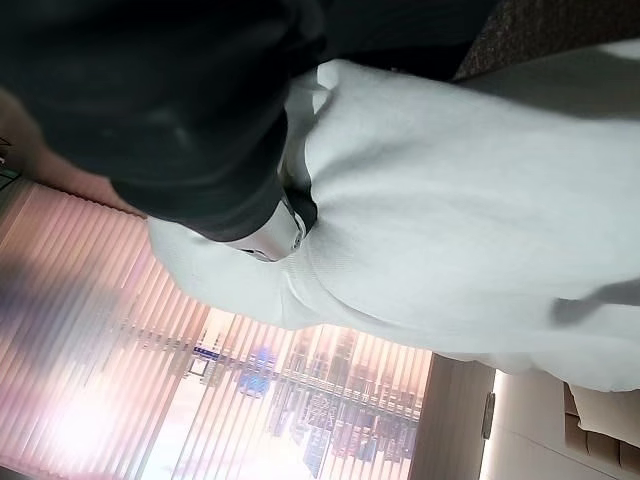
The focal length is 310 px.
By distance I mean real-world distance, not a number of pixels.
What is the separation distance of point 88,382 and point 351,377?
4.881 feet

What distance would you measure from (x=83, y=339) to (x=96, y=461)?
0.65 m

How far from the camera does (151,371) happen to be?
5.902 feet

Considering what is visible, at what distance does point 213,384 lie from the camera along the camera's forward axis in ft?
5.91

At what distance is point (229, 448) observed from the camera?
1.73 metres

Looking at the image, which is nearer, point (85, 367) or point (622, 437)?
point (622, 437)

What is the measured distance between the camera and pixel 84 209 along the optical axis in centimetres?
202.5

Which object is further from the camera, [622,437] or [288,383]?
[288,383]

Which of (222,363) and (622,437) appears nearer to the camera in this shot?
(622,437)

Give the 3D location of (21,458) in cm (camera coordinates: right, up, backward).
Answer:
(-151.0, -108.3, -165.6)

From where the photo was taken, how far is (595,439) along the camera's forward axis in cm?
110.3

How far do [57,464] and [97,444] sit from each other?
222 mm

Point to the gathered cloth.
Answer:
(449,201)

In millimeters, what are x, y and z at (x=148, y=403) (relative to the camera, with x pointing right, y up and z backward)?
(-867, -822, -1757)

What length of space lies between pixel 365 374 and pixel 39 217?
225.2cm

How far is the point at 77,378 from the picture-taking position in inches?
69.69

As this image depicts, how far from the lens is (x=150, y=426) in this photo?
1730 millimetres

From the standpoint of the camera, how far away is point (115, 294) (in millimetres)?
1897
